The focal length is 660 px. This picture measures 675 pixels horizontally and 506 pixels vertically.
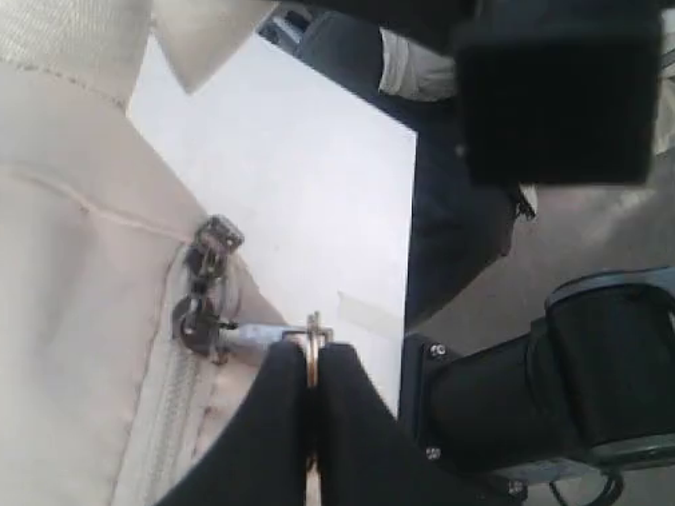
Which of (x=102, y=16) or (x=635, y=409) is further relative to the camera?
(x=635, y=409)

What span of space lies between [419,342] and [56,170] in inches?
13.91

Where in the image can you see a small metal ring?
[313, 330]

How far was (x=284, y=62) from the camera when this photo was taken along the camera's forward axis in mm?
561

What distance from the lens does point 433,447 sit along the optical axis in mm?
437

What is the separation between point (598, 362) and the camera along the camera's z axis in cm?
35.3

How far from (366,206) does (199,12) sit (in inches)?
14.94

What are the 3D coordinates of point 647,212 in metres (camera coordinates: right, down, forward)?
(1.048, -0.139, 2.309)

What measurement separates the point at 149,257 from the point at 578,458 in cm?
30.1

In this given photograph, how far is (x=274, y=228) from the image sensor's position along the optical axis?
1.516 feet

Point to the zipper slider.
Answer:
[203,307]

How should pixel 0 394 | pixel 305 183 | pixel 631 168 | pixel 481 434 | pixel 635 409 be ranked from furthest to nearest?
1. pixel 305 183
2. pixel 481 434
3. pixel 635 409
4. pixel 0 394
5. pixel 631 168

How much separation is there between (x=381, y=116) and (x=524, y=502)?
33.2 centimetres

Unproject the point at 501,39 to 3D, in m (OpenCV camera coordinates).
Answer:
(0.020, -0.026, 0.079)

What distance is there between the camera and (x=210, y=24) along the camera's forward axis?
0.15m

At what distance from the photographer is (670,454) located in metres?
0.34

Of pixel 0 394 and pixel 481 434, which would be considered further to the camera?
pixel 481 434

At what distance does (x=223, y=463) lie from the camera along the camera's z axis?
7.9cm

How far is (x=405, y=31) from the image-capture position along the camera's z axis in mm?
138
